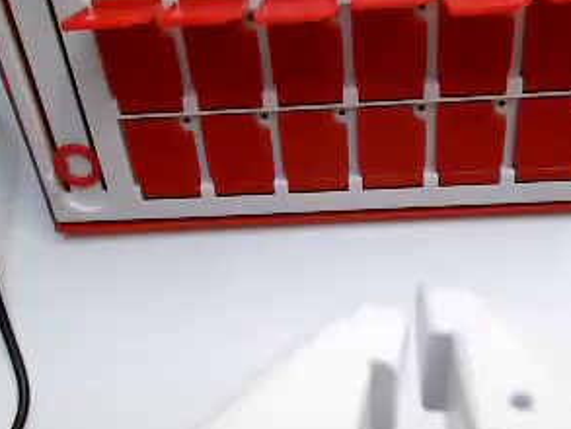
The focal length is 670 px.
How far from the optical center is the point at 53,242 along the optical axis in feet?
1.03

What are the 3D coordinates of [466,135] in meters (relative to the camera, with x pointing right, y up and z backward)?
(0.072, 0.032, -0.266)

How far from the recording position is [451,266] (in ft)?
0.93

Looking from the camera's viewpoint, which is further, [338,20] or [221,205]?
[221,205]

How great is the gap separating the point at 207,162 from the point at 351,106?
0.07 meters

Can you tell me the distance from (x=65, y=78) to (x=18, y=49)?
19 millimetres

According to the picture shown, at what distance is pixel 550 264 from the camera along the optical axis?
0.912 feet

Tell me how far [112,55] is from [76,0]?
2.2cm

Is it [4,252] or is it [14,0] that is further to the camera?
[4,252]

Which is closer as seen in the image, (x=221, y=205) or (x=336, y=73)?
(x=336, y=73)

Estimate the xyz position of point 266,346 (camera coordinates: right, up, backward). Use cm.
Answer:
(-0.8, -5.6, -28.4)

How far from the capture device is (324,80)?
0.849 ft

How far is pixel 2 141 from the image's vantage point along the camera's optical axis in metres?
0.33

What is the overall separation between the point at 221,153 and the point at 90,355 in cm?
10.3

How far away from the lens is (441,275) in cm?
28.3

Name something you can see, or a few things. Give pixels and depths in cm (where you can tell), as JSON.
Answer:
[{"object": "red-and-white flap board", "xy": [24, 80], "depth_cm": 27.1}, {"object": "red ring", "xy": [75, 164]}, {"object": "black cable", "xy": [0, 314]}]

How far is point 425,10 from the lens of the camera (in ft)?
0.79

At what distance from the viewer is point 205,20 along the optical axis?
0.24 metres
